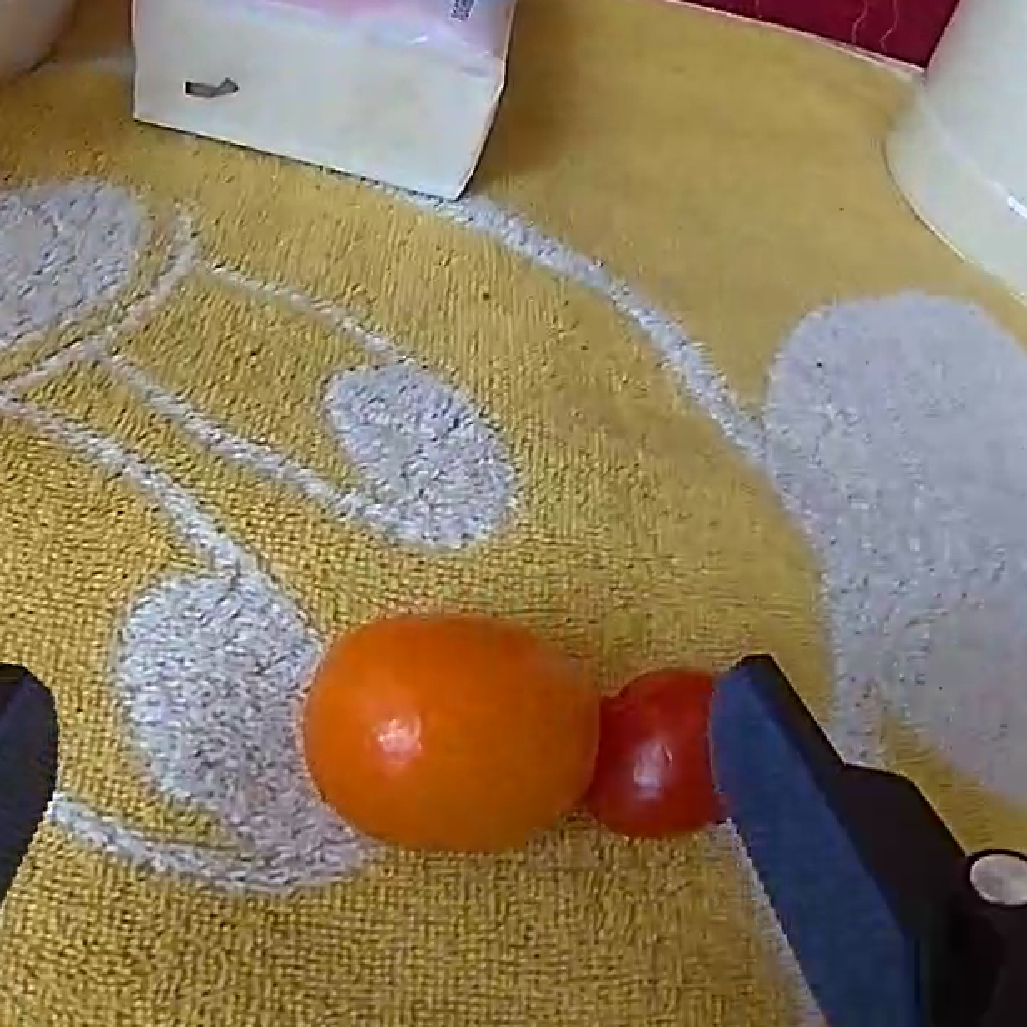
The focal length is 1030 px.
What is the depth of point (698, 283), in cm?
25.4
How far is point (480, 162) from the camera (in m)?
0.253
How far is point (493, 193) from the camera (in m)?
0.265
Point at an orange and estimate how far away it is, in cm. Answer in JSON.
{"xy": [443, 733], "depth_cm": 13.1}
